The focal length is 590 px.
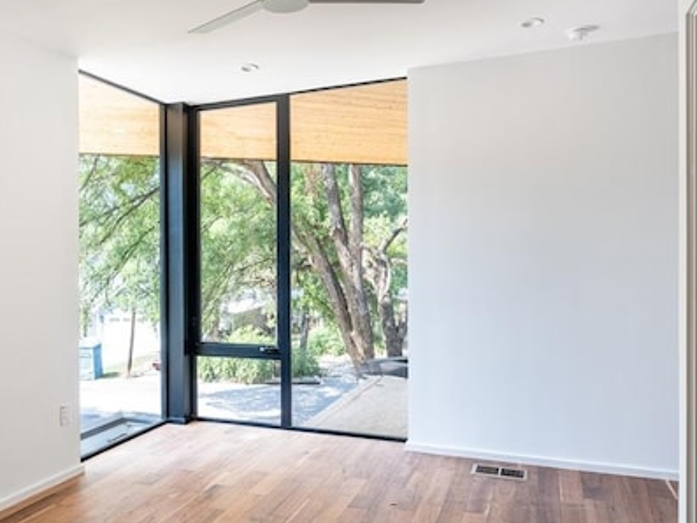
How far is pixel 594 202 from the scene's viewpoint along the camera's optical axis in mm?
3684

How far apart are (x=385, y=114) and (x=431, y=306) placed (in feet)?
4.81

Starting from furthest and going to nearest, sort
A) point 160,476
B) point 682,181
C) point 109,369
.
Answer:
point 109,369
point 160,476
point 682,181

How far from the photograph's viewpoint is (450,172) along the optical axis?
13.0 feet

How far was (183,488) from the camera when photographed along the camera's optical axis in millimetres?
3330

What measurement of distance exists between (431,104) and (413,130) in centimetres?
20

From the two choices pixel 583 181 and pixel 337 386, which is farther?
pixel 337 386

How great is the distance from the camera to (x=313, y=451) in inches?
159

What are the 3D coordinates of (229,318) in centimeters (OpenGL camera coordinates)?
(-98, -47, -473)

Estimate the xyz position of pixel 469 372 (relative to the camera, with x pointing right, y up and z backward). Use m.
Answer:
(0.79, -0.74, -3.94)

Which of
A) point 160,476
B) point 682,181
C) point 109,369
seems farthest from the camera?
point 109,369

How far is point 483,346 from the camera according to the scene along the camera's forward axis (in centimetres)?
391

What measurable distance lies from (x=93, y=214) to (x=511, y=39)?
9.64 feet

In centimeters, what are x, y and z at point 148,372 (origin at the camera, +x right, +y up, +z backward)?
(-160, -89, -458)

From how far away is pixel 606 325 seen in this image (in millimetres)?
3681

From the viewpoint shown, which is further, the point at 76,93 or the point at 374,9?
the point at 76,93

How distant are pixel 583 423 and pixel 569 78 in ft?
6.96

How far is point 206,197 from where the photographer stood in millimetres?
4807

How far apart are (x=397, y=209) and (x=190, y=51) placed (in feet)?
5.90

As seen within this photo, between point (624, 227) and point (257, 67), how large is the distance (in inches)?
98.0

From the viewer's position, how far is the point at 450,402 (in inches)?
157

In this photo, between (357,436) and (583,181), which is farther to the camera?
(357,436)

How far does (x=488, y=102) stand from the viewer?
12.7ft
